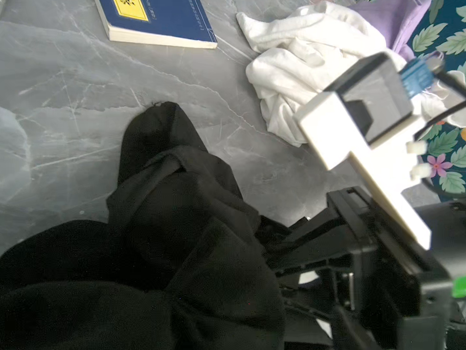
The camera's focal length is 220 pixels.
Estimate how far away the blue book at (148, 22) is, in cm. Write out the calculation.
Physical size ≈ 13.0 cm
Endpoints: (102, 22), (208, 22)
Apparent size = 208 - 102 = 106 px
Depth = focal length × physical size / apparent size = 220 × 13.0 / 106 = 27.0 cm
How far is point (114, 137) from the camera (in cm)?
21.1
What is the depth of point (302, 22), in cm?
28.2
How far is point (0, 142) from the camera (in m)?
0.169
